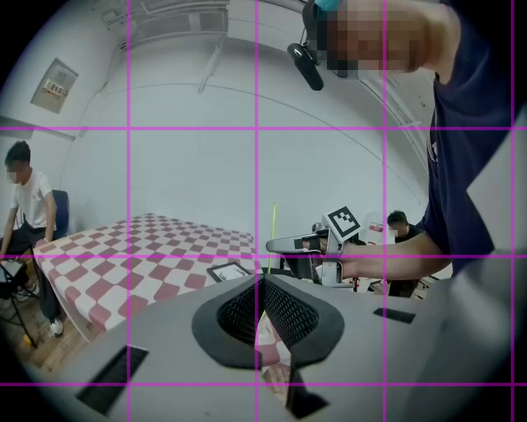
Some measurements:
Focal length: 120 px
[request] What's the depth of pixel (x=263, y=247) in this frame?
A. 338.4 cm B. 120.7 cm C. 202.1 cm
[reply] B
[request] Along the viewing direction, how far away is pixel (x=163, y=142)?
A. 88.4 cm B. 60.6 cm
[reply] A
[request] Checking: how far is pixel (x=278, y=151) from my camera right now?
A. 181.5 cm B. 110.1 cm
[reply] B
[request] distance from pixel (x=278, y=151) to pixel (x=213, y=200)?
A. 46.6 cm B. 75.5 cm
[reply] B
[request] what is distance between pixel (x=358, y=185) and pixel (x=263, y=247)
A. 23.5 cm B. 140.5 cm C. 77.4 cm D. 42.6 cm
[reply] B
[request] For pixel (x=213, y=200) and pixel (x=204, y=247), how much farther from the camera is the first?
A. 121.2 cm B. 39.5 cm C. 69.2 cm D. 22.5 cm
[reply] B
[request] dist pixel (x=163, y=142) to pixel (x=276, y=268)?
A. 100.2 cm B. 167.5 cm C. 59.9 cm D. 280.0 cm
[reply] B
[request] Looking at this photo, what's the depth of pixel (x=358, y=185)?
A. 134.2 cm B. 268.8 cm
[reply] A
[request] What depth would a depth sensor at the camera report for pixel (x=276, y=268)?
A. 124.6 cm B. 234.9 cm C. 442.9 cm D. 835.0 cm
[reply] A
